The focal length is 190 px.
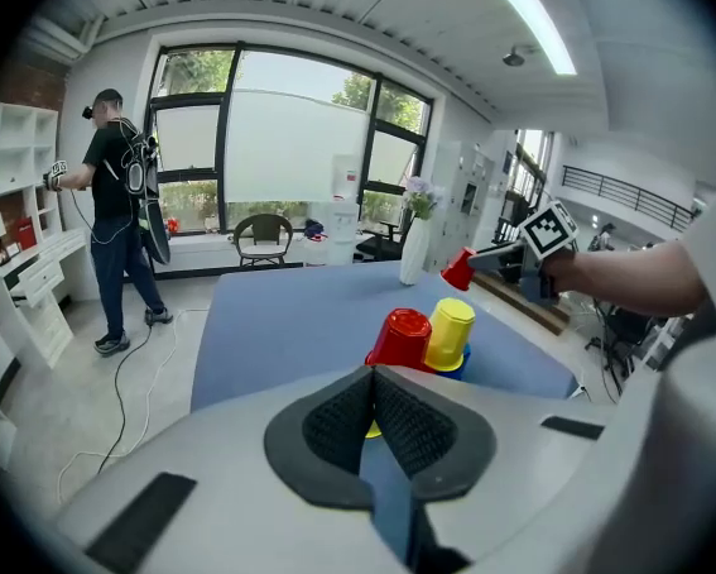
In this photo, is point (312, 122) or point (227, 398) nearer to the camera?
point (227, 398)

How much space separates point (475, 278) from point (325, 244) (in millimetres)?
2271

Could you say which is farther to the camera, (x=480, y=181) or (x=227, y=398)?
(x=480, y=181)

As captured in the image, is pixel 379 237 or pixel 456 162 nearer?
pixel 379 237

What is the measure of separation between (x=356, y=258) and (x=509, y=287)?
7.512 feet

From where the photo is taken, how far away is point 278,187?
6.575ft

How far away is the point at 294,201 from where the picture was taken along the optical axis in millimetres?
2170

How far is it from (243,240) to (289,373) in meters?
2.00

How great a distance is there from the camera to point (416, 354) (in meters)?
0.18

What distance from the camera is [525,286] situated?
0.855 feet

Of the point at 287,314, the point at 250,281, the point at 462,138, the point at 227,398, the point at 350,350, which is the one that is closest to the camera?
the point at 227,398

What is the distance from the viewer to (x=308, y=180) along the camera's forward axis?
2.10 metres

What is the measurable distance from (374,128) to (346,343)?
2720mm

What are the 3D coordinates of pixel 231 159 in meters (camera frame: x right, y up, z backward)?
(-1.402, 1.351, -1.625)

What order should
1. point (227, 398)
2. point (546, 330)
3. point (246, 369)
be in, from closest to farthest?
point (227, 398), point (246, 369), point (546, 330)

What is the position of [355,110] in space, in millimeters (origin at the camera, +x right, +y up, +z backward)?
(-70, 2201, -1838)

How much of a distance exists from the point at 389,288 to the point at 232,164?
226.3 centimetres

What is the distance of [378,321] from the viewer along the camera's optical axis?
0.43m

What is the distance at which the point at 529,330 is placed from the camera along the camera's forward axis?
66.35 inches

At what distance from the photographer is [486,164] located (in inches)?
83.35

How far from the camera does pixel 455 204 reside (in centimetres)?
226.0

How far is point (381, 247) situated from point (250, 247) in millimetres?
1281

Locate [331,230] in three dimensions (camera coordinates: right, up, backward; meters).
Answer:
(-0.282, 0.587, -1.936)
